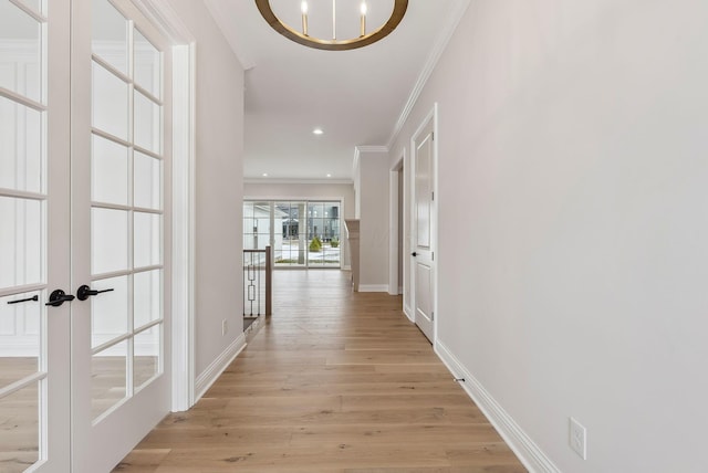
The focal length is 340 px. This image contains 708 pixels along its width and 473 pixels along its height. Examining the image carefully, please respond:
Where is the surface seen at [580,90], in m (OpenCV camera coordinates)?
(0.84, -0.54, 1.24)

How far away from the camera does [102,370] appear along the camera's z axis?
1481 millimetres

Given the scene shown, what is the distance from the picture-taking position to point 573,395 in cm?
128

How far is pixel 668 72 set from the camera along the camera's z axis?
0.91m

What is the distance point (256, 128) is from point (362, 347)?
3.76 m

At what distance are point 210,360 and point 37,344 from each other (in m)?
1.36

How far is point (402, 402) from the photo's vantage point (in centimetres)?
214

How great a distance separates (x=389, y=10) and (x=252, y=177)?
778 cm

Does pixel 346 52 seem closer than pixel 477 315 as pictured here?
No

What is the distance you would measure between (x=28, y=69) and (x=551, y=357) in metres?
2.23

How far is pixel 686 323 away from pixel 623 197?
395mm

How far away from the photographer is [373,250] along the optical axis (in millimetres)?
6305

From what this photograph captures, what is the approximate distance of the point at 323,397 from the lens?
7.30 feet

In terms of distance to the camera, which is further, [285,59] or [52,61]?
[285,59]

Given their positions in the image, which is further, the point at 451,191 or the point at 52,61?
the point at 451,191

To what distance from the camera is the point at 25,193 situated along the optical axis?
1127 millimetres

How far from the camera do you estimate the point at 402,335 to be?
3598 millimetres

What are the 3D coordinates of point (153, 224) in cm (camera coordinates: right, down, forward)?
(-112, -6, 187)

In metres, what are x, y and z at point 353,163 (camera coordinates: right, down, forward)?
(-0.01, -1.66, 7.56)

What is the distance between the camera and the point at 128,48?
164cm

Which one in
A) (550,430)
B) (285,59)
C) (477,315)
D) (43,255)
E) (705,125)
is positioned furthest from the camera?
(285,59)

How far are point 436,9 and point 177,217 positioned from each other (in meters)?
2.32

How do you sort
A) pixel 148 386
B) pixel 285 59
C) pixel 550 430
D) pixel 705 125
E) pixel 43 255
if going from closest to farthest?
1. pixel 705 125
2. pixel 43 255
3. pixel 550 430
4. pixel 148 386
5. pixel 285 59
